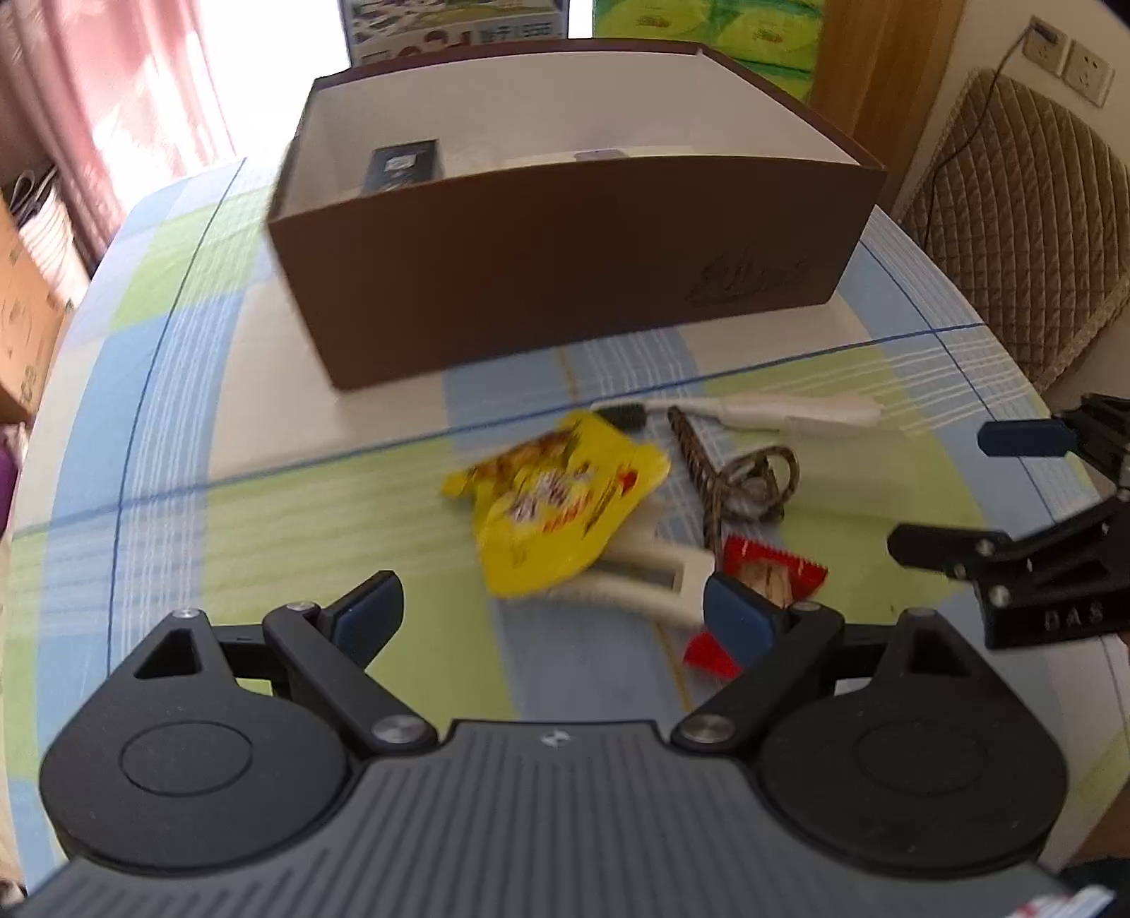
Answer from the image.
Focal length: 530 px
If you need the longer item, which of the yellow snack pouch or the box seen at 535,243 should you not choose?
the yellow snack pouch
Is it a mistake to try to cover the box seen at 535,243 with a cloth cut exactly to the outline of the yellow snack pouch?
yes
